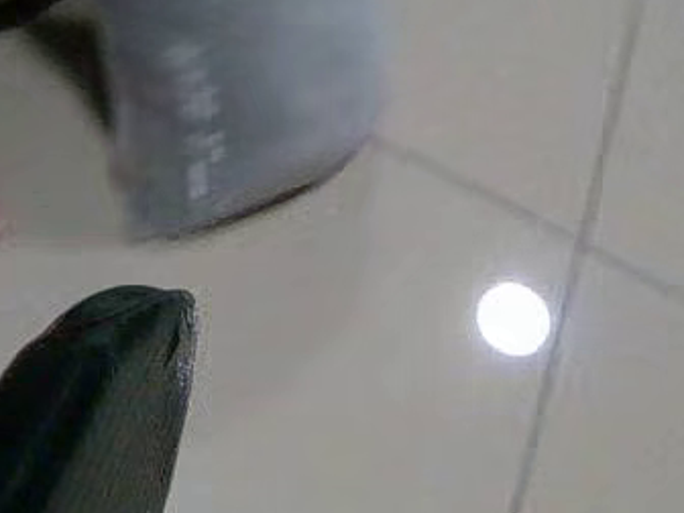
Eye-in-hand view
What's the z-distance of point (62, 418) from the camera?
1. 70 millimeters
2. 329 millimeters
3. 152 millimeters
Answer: 1
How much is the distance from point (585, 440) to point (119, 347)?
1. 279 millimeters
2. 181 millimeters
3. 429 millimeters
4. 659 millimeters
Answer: 4
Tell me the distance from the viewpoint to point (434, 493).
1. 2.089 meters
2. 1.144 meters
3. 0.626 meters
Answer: 3
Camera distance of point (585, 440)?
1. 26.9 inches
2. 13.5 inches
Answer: 1
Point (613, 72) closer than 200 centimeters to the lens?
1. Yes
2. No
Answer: 1
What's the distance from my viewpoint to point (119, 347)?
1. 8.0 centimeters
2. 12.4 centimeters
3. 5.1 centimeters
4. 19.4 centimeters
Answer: 1
